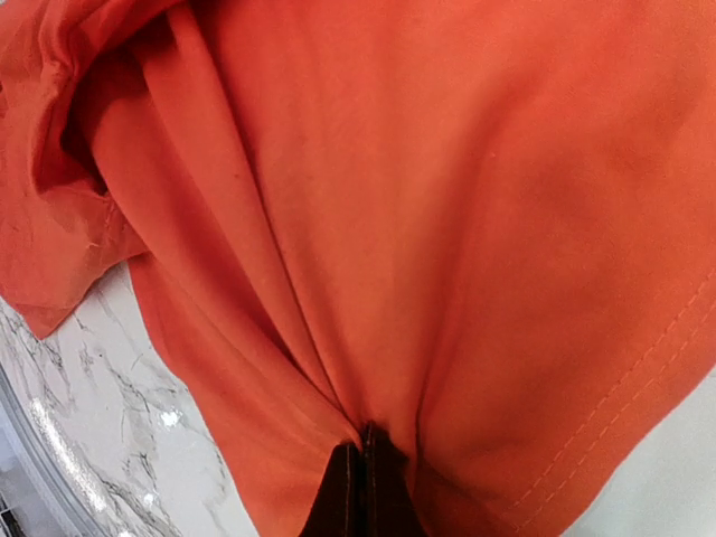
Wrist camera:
[INFO] fingers to the orange cloth @ <423, 218> forward along the gripper's axis (centimeters): 2.3
[INFO] the orange cloth @ <423, 218> side relative to gripper (left/right): right
[INFO] wrist-cam vertical offset from the gripper axis to the orange cloth @ <423, 218> (centimeters): 5.9 up
